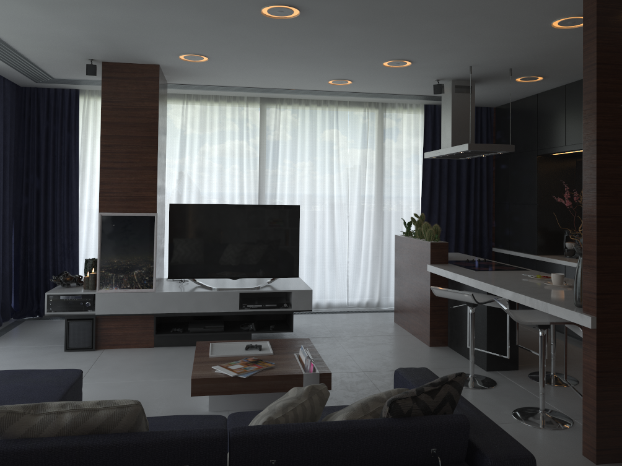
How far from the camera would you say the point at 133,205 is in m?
4.89

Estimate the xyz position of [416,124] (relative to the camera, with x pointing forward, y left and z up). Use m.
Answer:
(6.78, -1.33, 1.37)

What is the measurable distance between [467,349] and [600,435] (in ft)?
6.08

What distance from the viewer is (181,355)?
188 inches

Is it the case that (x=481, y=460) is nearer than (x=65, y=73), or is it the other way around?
(x=481, y=460)

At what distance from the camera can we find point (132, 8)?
11.1 feet

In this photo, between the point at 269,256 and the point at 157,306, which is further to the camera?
the point at 269,256

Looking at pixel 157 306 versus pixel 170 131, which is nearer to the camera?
pixel 157 306

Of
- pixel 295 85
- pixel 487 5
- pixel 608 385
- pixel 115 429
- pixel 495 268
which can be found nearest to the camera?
pixel 115 429

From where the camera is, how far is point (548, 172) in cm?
602

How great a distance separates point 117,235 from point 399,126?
365cm

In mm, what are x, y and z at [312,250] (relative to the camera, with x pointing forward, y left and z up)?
(6661, -19, -206)

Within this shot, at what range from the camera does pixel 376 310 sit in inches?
265

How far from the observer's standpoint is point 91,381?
4.09 meters

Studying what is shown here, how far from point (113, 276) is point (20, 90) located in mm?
2691

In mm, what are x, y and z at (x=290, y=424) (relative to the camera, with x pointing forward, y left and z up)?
(1867, 66, -628)

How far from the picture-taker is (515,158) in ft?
21.1

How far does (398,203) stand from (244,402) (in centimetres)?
385

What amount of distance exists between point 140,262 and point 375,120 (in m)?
3.41

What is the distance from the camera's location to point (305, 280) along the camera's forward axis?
6741 mm

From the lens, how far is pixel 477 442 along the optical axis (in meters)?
2.00

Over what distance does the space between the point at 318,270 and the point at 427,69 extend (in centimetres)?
287

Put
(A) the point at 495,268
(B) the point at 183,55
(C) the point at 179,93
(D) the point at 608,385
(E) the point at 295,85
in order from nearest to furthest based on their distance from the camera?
(D) the point at 608,385
(B) the point at 183,55
(A) the point at 495,268
(E) the point at 295,85
(C) the point at 179,93
